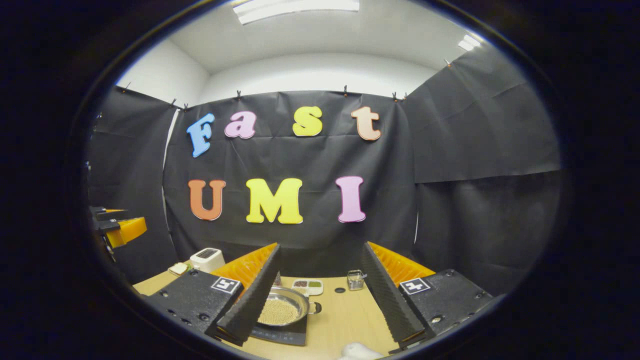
I need to know which is nearer the camera, the spot at pixel <336, 113> or the spot at pixel <341, 283>. -> In the comparison between the spot at pixel <336, 113> and the spot at pixel <341, 283>, the closer to the camera is the spot at pixel <341, 283>.
Estimate how far from the lens the spot at pixel <192, 131> is. Measure in inches. Round it. -> The spot at pixel <192, 131> is at a depth of 40in.
Camera-to-spot at pixel <302, 88> range? Measure in inches. Round it. -> The picture puts the spot at pixel <302, 88> at a depth of 46in.
Work out how far the spot at pixel <453, 213> is from the camera's viewpoint. Measure in inches. Round it. -> From where the picture was taken, the spot at pixel <453, 213> is about 23in away.
distance from camera to the spot at pixel <392, 234>? Measure in inches. Round it. -> Relative to the camera, the spot at pixel <392, 234> sits at a depth of 36in.
Does the spot at pixel <291, 273> lie beyond 74in of the camera? Answer yes or no. -> no
What is the true 3D distance from the spot at pixel <336, 113> to the spot at pixel <291, 273>? Measure in inches. Round it. -> In the real scene, the spot at pixel <336, 113> and the spot at pixel <291, 273> are separated by 52in, point to point.
